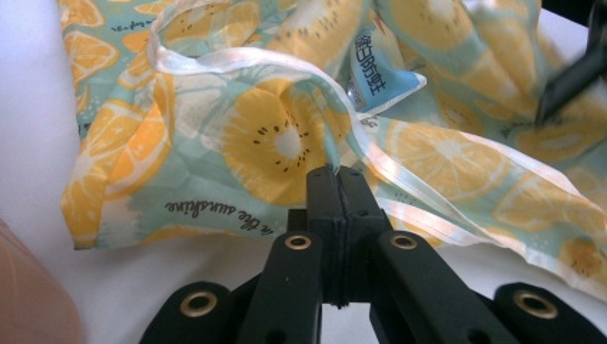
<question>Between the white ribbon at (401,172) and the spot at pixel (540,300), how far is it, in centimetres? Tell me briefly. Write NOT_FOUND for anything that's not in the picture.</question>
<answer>Looks like 6.6 centimeters.</answer>
